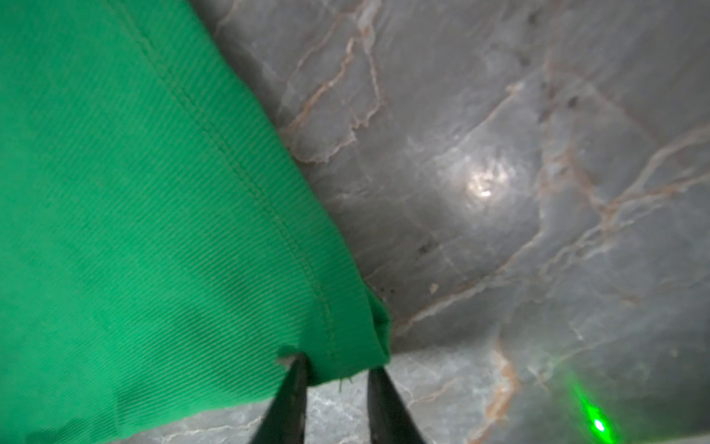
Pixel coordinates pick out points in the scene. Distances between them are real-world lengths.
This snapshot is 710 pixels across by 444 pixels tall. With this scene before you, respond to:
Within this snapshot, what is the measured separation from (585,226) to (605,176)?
1.3 cm

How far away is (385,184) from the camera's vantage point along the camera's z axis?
0.254ft

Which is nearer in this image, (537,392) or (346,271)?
(346,271)

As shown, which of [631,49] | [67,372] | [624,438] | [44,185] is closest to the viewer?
[631,49]

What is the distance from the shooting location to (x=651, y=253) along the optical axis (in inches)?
3.08

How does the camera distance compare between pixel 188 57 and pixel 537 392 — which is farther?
pixel 537 392

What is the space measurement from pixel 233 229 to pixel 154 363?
0.081m

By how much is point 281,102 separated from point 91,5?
0.173 feet

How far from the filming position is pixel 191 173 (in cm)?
7.8

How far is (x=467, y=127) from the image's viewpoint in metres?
0.070

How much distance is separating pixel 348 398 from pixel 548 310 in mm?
84

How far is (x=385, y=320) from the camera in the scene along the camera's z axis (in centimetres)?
9.0

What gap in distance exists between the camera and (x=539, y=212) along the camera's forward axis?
0.251ft

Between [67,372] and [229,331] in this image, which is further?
[67,372]

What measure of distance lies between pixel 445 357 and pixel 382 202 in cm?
6.3

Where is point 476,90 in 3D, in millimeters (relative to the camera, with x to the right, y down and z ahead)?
(29, -30, 66)

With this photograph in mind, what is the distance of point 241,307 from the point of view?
3.69 inches

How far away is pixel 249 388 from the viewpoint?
102 mm

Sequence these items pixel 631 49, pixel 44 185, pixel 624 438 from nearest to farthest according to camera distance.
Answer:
pixel 631 49 → pixel 44 185 → pixel 624 438

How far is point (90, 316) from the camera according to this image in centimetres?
11.1

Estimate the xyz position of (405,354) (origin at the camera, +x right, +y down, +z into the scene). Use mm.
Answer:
(19, 48, 104)

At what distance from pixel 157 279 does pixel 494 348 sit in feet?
0.414

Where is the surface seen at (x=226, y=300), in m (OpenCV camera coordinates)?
(-0.047, 0.027, 0.094)
